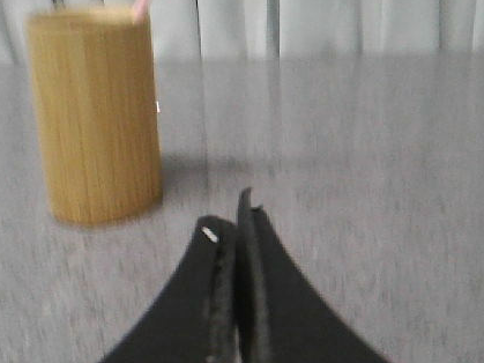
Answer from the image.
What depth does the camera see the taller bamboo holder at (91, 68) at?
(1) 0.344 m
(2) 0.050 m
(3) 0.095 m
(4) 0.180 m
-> (1)
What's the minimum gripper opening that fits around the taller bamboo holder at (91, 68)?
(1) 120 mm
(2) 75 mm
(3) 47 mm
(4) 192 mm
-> (2)
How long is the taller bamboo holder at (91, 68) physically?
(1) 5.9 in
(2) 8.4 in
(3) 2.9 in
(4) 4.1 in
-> (1)
